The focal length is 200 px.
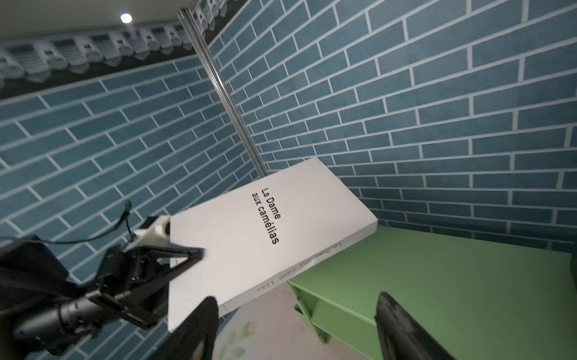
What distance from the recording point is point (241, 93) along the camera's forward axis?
2.509ft

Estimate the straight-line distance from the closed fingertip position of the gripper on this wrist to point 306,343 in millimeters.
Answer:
628

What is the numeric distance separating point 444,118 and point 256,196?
42.2 cm

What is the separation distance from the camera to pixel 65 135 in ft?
1.663

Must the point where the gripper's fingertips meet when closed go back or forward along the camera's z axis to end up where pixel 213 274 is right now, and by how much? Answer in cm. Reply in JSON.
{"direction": "forward", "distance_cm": 16.0}

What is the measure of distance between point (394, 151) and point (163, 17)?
81.1 centimetres

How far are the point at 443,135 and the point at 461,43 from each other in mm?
164

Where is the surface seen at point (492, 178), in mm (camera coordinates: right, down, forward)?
(430, -23, 440)

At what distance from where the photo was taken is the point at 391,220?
671mm

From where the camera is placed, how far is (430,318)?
28.7 cm

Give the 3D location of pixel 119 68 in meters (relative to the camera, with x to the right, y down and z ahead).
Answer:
(-0.498, -0.324, 0.581)

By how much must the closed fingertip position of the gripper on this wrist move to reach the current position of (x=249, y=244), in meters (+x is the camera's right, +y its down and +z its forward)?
(-0.059, 0.022, 0.185)

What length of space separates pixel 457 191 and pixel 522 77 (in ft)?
0.793

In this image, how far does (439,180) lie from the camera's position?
0.508m

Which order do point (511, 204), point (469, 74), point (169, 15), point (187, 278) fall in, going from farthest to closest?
1. point (169, 15)
2. point (511, 204)
3. point (469, 74)
4. point (187, 278)

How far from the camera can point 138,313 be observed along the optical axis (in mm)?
229

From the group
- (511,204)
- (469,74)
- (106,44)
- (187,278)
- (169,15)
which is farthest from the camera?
(169,15)

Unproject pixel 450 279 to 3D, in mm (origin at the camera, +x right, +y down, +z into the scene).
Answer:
(245, 132, 317)

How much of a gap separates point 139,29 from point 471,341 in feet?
3.279

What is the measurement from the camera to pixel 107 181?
56.4 centimetres

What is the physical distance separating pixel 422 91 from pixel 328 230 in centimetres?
36.4

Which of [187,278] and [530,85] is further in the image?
[530,85]

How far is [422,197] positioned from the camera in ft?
1.842

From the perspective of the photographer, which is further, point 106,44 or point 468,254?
point 106,44

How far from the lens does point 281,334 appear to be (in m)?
0.649

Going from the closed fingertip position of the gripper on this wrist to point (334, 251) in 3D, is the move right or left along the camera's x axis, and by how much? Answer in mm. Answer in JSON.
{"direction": "right", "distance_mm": 57}
